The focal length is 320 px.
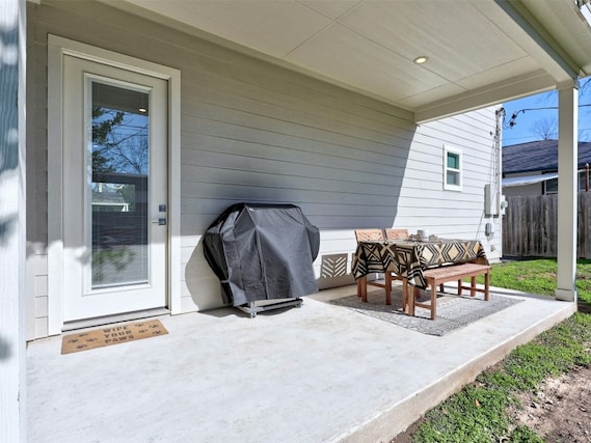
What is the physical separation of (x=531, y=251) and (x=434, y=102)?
5637 millimetres

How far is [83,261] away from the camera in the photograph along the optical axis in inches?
111

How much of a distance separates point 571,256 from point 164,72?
193 inches

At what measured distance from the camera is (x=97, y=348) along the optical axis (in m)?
2.44

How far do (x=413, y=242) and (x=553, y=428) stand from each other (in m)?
2.15

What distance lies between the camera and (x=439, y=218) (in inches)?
237

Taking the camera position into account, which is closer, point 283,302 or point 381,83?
point 283,302

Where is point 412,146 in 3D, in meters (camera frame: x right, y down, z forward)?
(2.02, -1.28, 5.49)

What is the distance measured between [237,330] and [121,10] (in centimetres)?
296

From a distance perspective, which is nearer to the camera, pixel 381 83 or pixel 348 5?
pixel 348 5

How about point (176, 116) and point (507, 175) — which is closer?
point (176, 116)

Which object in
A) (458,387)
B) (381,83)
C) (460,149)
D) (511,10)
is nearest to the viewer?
(458,387)

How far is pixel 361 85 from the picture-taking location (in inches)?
177

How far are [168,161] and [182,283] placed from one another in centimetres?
120

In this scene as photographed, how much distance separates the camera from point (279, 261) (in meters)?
3.18

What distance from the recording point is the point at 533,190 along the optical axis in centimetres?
1172

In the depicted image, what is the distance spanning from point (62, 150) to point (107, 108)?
538 mm

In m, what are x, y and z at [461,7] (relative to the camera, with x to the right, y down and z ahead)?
(1.45, -1.86, 2.76)

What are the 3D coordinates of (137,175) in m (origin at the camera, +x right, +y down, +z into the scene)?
(-1.46, -0.42, 3.07)

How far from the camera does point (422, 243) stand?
348 cm

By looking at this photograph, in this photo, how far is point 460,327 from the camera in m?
2.85

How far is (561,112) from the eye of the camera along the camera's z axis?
3.78 meters

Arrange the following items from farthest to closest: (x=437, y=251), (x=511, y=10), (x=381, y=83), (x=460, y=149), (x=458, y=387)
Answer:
(x=460, y=149) → (x=381, y=83) → (x=437, y=251) → (x=511, y=10) → (x=458, y=387)
